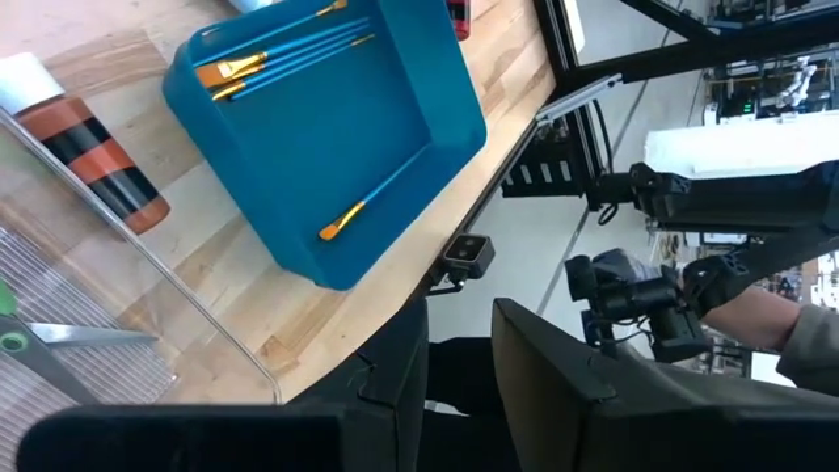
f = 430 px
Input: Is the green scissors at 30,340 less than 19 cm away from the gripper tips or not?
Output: No
